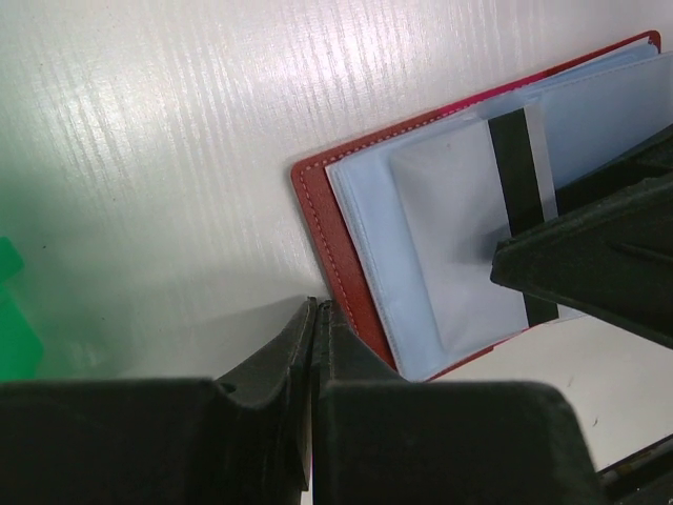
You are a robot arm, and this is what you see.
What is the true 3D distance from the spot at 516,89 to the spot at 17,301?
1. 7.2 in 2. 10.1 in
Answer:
1.
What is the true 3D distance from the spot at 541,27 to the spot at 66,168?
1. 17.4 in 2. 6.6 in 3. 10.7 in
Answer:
2.
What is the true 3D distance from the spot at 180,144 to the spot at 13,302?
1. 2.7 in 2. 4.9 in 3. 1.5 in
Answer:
1.
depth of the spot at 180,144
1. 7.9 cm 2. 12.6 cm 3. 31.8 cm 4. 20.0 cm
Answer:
2.
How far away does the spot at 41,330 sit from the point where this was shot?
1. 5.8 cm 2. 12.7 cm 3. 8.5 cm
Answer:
2.
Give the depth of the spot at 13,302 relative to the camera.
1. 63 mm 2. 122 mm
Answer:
2.
